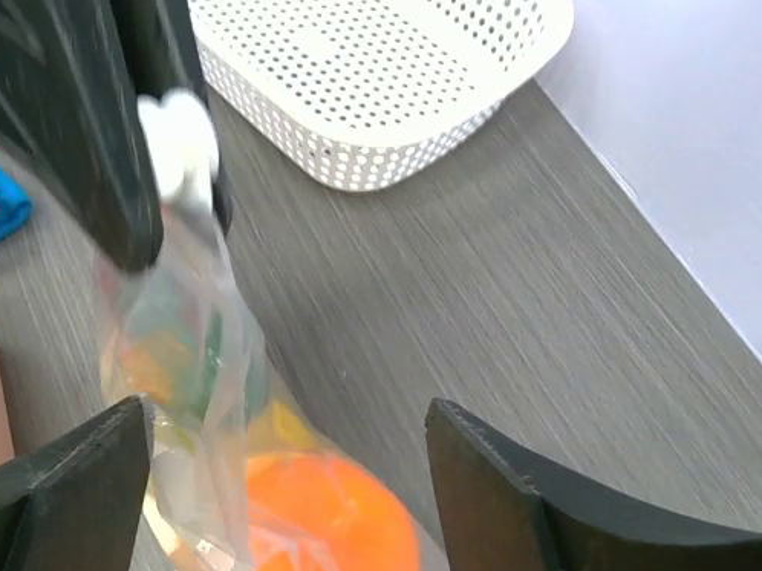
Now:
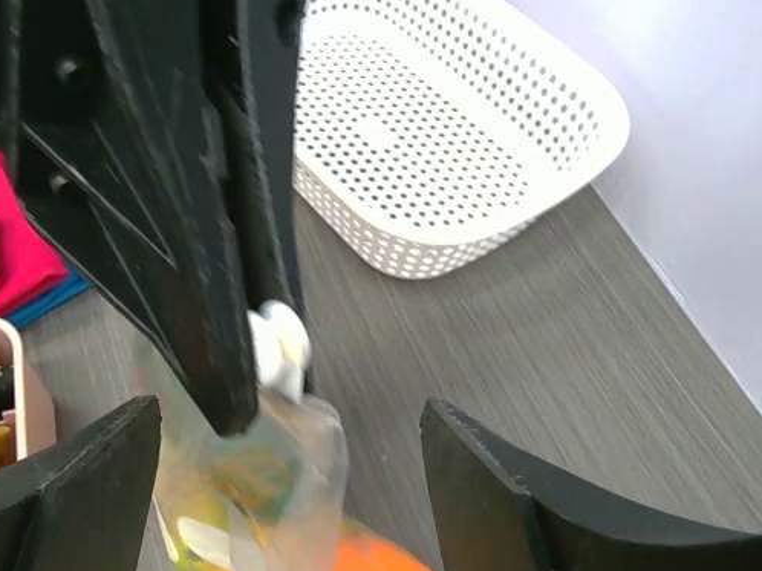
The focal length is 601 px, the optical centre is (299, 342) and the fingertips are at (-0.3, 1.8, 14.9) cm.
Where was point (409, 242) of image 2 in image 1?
[354, 148]
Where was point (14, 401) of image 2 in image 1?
out of view
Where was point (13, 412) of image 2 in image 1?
out of view
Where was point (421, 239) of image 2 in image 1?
[366, 143]
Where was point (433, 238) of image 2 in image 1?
[379, 141]
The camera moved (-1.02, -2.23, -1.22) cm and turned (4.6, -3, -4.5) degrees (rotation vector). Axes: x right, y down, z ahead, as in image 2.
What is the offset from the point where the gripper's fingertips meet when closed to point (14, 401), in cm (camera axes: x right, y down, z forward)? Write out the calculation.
In image 1: out of view, so can't triangulate
Depth by eye ≈ 35.0 cm
Right of the camera = (x - centre x) × depth / focal length = (14 - 299) × 35.0 / 601 = -16.6 cm
Down from the camera = (y - centre y) × depth / focal length = (401 - 342) × 35.0 / 601 = 3.4 cm
From the fingertips = (right, down, depth) - fingertips = (-16.6, 3.4, 35.0) - (-0.3, 1.8, 14.9) = (-16.3, 1.6, 20.1) cm
Between the fingers? no
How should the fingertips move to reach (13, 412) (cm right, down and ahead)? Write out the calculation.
In image 1: out of view, so can't triangulate
Depth by eye ≈ 33.0 cm
Right of the camera = (x - centre x) × depth / focal length = (13 - 299) × 33.0 / 601 = -15.7 cm
Down from the camera = (y - centre y) × depth / focal length = (412 - 342) × 33.0 / 601 = 3.8 cm
From the fingertips = (right, down, depth) - fingertips = (-15.7, 3.8, 33.0) - (-0.3, 1.8, 14.9) = (-15.4, 2.0, 18.1) cm
Between the fingers? no
